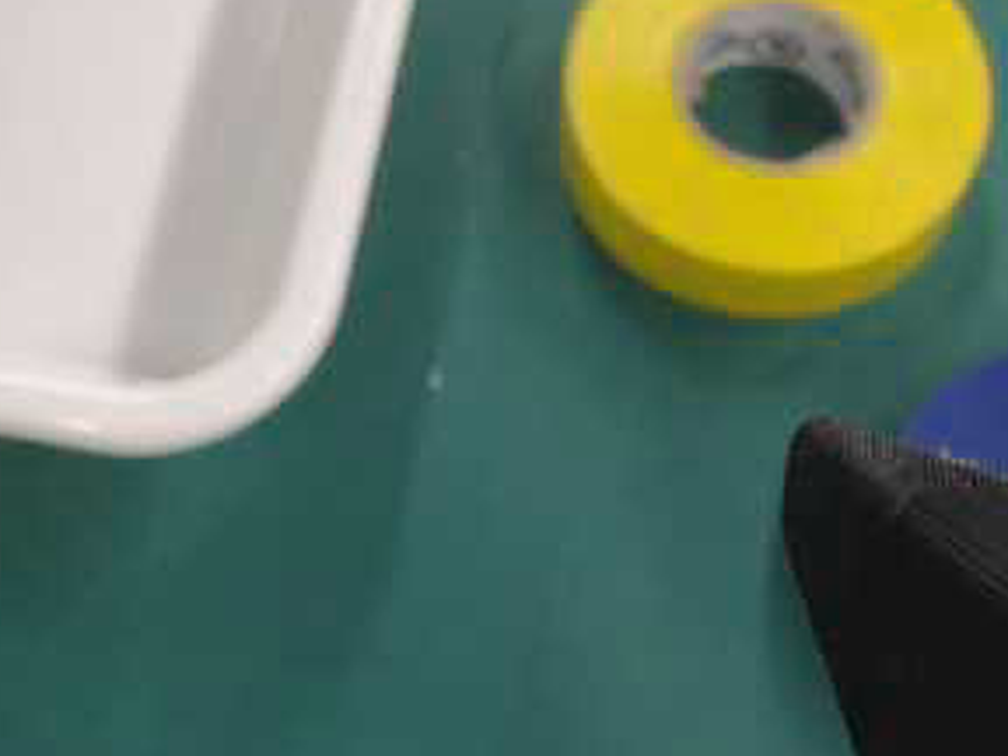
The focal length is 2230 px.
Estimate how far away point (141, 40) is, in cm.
41.4
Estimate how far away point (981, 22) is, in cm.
41.6
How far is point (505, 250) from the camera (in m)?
0.397
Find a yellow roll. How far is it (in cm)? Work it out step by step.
Position in the image: (729, 229)
Edge pixels: (568, 113), (988, 113)
Size in pixels = 988 - 568 = 420 px
Real size ~ 7.3 cm
Distance from the camera = focal length * real size / size in pixels = 2230 * 7.3 / 420 = 38.8 cm
